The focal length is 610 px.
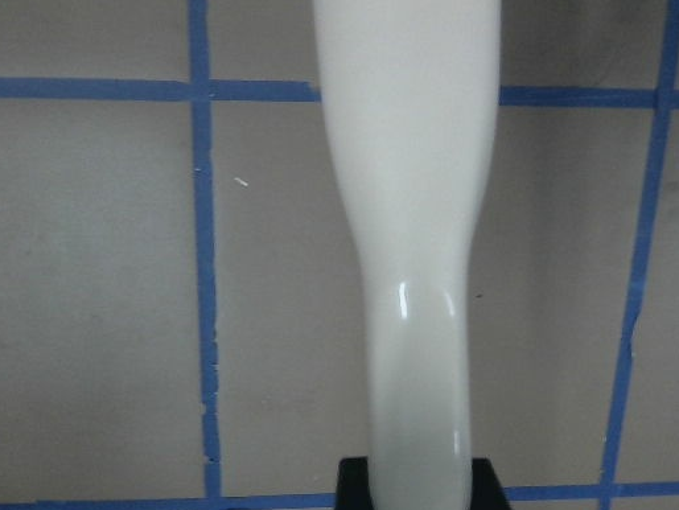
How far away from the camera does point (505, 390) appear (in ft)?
1.178

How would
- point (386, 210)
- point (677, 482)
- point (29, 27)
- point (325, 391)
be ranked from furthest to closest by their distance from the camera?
1. point (677, 482)
2. point (325, 391)
3. point (29, 27)
4. point (386, 210)

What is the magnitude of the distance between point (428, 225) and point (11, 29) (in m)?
0.272

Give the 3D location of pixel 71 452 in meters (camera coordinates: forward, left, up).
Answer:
(0.359, 0.154, -0.114)

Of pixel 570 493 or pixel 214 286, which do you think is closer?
pixel 214 286

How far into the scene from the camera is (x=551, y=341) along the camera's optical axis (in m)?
0.353

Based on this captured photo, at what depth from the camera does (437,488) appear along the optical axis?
0.124 m

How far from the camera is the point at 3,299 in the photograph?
0.336 m

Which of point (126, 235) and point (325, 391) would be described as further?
point (325, 391)

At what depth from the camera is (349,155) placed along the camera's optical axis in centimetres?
12.8

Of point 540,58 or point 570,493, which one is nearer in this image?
point 540,58

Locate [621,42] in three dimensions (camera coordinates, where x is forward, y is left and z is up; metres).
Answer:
(0.315, -0.148, 0.112)

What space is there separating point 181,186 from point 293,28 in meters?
0.099

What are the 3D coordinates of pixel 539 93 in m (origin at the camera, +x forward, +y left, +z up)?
(0.320, -0.106, 0.086)

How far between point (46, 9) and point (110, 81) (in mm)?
42

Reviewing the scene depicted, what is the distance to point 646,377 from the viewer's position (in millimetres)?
360

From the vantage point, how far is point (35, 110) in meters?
0.314

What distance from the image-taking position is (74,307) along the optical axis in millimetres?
338

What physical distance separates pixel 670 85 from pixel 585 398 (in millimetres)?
186

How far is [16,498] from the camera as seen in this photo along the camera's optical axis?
36.5 centimetres

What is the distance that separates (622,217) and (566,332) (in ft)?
0.241

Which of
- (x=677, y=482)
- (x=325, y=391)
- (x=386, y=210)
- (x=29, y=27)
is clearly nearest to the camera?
(x=386, y=210)

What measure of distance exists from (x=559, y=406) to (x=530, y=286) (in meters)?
0.080
